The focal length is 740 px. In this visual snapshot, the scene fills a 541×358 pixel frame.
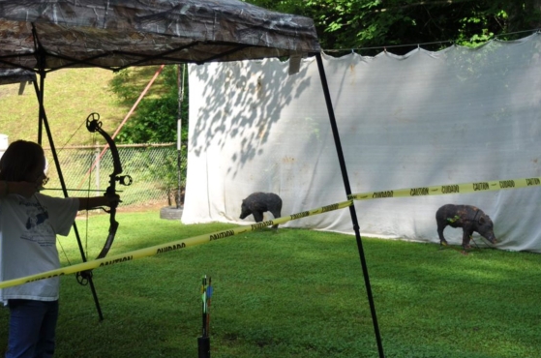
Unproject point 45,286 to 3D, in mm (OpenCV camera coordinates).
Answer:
(-1150, 550, 3775)

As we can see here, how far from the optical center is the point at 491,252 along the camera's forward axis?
953 cm

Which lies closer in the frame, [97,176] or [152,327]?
[152,327]

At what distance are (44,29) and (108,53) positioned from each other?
0.74 m

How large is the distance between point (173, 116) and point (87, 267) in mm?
18010

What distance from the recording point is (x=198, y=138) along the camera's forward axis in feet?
42.8

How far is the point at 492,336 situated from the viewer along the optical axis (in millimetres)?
5609

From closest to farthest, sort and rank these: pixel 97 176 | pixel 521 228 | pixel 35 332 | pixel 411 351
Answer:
pixel 35 332 < pixel 411 351 < pixel 521 228 < pixel 97 176

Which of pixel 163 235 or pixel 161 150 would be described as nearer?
pixel 163 235

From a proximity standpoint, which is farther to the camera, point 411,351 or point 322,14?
point 322,14

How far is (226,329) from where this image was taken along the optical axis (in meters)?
5.93

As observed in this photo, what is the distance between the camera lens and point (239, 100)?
1265 centimetres

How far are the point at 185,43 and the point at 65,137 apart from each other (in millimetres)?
17936

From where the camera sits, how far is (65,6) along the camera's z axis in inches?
135

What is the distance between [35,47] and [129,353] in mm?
2395

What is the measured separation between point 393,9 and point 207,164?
5591 mm

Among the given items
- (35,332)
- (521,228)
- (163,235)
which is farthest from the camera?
(163,235)

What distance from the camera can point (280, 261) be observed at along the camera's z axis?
9.10 metres

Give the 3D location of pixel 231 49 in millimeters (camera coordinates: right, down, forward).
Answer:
(-291, -972, 5570)

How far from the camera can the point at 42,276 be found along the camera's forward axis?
11.5ft

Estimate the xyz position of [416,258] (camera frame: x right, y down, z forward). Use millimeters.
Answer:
(1809, 989, 9175)

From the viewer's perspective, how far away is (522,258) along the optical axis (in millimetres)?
9061

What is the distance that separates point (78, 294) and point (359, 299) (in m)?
2.76
